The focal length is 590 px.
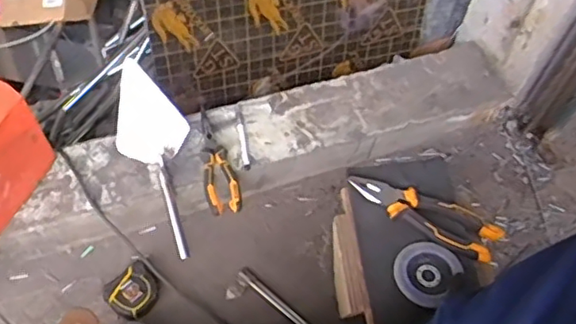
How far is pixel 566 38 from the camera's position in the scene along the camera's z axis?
1027 millimetres

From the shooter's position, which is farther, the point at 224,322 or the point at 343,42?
the point at 343,42

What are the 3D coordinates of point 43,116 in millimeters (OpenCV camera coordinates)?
(-541, -101, 1286)

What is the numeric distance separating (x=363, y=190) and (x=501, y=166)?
49.6 centimetres

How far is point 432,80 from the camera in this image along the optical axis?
115.5 cm

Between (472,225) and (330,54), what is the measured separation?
1.828ft

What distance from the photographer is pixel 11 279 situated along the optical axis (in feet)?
3.22

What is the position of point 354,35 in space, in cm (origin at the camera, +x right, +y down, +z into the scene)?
(13.2, -25.3, 118.0)

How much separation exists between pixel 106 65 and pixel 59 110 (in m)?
0.16

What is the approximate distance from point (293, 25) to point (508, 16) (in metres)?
0.40

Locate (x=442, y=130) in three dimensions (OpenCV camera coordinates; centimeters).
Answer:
(30.2, -6.1, 115.9)

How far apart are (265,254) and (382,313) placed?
362 millimetres

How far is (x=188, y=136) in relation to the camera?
40.79 inches

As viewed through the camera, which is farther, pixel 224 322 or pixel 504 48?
pixel 504 48

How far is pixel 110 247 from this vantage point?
103.4cm

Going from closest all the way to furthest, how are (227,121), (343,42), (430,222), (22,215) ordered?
(430,222), (22,215), (227,121), (343,42)

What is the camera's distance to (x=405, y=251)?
728 mm

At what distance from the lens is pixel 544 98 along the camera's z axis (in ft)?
3.74

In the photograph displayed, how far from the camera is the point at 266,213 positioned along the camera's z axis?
3.525 ft

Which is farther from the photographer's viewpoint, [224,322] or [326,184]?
[326,184]

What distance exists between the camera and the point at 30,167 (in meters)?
0.92

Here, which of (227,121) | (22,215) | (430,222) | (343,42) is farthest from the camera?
(343,42)

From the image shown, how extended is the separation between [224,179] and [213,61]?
0.25m
